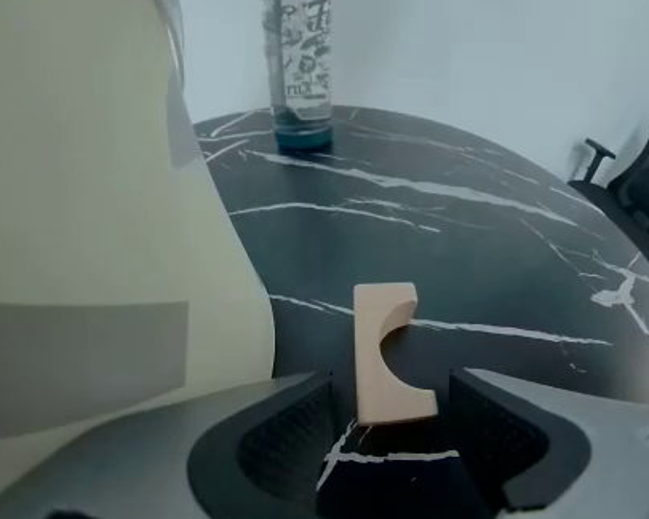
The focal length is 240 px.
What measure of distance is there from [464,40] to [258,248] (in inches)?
24.92

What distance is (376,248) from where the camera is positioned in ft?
0.549

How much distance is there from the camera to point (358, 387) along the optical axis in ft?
0.289

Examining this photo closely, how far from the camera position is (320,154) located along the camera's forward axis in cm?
26.5

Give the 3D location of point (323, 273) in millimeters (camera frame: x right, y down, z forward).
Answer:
(-1, 9, 158)

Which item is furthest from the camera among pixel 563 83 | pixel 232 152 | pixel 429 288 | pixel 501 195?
pixel 563 83

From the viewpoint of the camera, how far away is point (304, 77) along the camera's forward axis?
0.684 feet

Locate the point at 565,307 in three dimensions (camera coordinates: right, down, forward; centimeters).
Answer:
(16.3, 3.7, 11.2)

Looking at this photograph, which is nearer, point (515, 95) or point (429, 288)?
point (429, 288)

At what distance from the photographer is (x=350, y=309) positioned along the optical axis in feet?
0.458

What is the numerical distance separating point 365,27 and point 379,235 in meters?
0.486

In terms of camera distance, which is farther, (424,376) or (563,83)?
(563,83)

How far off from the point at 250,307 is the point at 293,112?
0.217 metres

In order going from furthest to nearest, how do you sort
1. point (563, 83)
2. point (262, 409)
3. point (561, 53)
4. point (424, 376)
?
point (563, 83) > point (561, 53) > point (424, 376) > point (262, 409)

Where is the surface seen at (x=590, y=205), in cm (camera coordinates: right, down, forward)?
(32.4, -6.8, 17.8)

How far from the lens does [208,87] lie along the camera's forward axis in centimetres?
42.0

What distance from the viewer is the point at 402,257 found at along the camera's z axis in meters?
0.159

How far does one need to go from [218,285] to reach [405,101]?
0.598 m

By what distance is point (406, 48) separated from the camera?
394mm

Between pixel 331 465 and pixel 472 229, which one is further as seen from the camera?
pixel 472 229

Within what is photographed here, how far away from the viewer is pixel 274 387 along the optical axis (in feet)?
0.304

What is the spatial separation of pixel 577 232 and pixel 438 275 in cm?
17.7

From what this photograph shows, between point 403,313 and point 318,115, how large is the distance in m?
0.231
